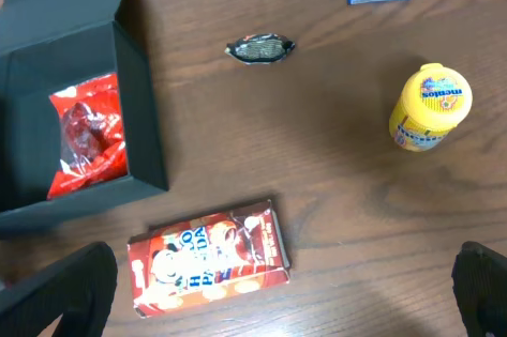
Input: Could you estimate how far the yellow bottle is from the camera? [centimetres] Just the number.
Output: 29.0
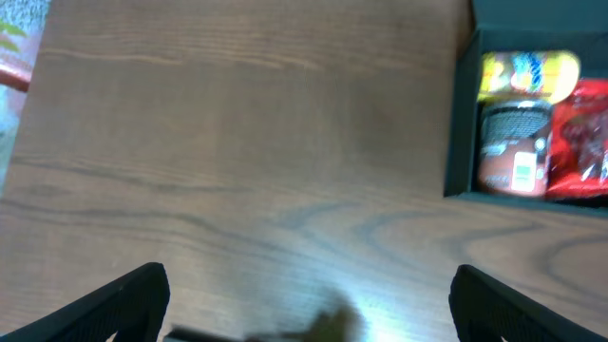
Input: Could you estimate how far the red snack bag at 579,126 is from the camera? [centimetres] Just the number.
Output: 32.8
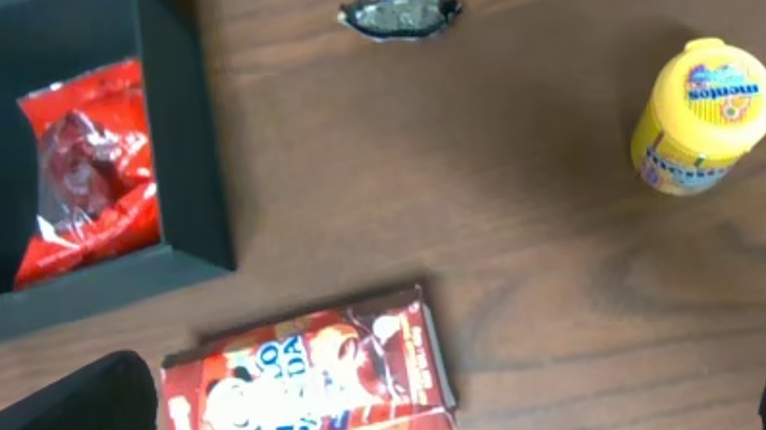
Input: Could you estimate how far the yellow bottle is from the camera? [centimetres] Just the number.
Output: 29.3
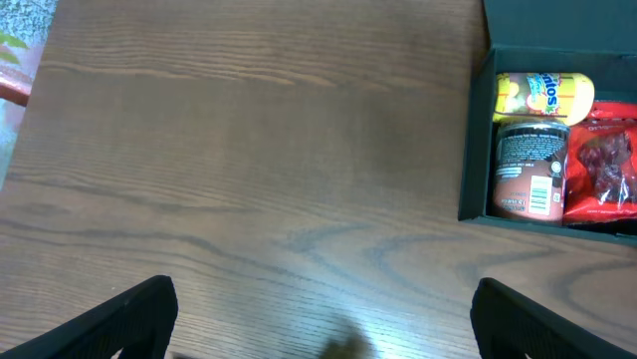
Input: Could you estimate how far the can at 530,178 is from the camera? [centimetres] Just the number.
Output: 31.6
